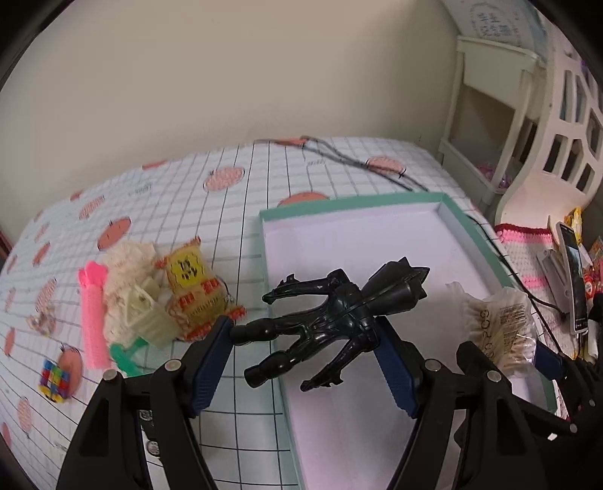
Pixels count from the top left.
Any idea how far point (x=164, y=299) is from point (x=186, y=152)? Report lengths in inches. 15.2
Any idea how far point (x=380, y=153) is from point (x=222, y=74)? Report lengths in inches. 13.3
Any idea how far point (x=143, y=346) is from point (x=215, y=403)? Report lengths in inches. 3.3
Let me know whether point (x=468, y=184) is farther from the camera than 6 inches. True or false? True.
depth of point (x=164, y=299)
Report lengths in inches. 7.9
